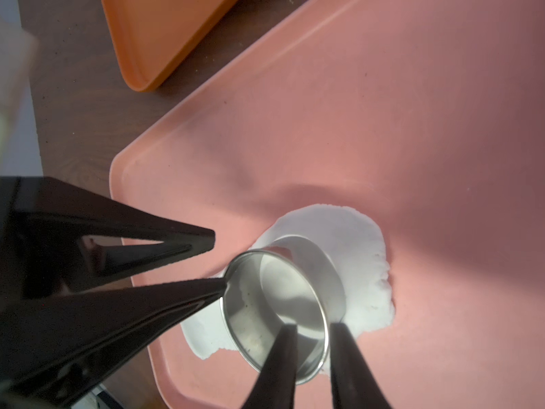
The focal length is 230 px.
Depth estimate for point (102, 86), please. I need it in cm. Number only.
30.4

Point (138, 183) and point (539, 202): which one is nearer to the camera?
point (539, 202)

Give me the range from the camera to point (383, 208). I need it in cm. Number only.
13.0

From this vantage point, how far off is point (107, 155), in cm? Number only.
31.1

